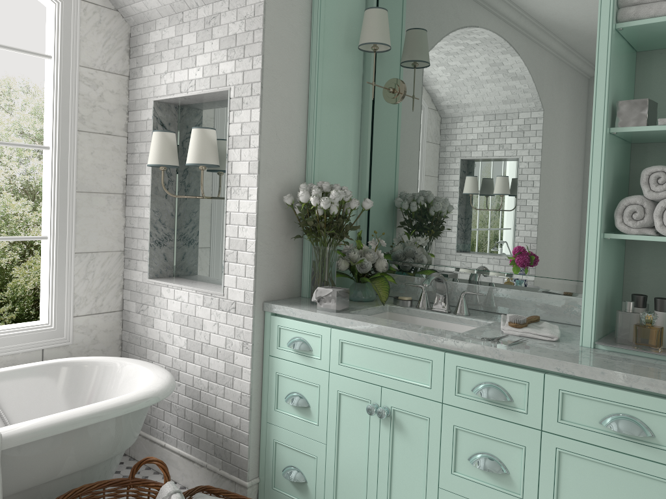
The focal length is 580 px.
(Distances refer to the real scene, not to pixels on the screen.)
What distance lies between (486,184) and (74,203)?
2.38 m

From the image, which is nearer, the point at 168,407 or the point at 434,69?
the point at 434,69

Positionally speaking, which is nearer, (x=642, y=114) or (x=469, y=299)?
(x=642, y=114)

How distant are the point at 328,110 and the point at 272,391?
61.2 inches

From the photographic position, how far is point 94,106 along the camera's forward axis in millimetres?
3497

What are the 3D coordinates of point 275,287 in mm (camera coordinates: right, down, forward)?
(-307, 332, 3072)

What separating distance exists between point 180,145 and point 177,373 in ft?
4.58

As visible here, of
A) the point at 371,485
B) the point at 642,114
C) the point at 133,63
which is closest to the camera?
the point at 642,114

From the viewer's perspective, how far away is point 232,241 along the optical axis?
3.05m

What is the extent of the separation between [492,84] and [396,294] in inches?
49.7

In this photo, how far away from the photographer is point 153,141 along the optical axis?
3314 millimetres

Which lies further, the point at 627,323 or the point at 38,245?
the point at 38,245

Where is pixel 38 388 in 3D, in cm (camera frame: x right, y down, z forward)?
(-154, 86, 302)

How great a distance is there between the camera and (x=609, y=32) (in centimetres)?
222

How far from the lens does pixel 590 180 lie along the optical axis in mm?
2264

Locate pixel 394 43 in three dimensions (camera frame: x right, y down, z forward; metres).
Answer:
(0.36, -1.06, 3.35)

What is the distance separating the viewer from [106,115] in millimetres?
3562

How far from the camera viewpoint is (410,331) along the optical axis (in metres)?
2.45

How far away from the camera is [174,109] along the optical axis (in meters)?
3.61

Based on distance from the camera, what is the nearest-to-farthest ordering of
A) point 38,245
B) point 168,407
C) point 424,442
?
point 424,442
point 168,407
point 38,245

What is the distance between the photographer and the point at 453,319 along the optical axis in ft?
9.37

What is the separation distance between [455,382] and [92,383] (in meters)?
1.99

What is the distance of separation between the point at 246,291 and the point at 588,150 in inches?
70.8
